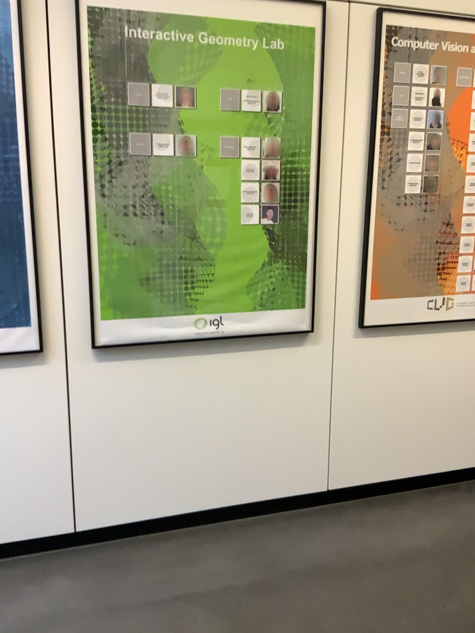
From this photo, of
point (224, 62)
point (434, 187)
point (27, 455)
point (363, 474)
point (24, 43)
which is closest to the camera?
point (24, 43)

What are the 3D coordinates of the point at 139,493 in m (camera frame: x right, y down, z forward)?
(-0.40, 0.73, 2.44)

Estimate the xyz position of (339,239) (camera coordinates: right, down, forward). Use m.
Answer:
(0.43, -0.32, 2.44)

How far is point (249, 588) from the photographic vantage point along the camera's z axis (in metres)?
2.14

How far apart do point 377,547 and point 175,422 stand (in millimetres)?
966

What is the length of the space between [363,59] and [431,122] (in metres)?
0.40

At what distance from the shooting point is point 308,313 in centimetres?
246

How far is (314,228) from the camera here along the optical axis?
238 cm

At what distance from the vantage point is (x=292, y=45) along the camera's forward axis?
7.16ft

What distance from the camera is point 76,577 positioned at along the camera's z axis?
2.19 m

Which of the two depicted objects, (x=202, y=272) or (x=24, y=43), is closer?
(x=24, y=43)

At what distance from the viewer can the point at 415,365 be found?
2702mm

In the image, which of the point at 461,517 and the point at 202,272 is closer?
the point at 202,272

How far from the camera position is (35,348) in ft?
7.12

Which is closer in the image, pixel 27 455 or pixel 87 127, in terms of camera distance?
pixel 87 127

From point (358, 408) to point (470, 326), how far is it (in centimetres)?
66

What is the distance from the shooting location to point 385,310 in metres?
2.58

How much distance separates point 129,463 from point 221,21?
1.74 metres

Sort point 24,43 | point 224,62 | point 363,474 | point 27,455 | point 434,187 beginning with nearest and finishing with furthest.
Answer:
point 24,43, point 224,62, point 27,455, point 434,187, point 363,474

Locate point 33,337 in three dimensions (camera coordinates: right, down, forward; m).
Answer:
(-0.75, 0.08, 2.16)

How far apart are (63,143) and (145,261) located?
502mm

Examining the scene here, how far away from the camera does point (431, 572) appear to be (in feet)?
7.36

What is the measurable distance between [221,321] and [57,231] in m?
0.71
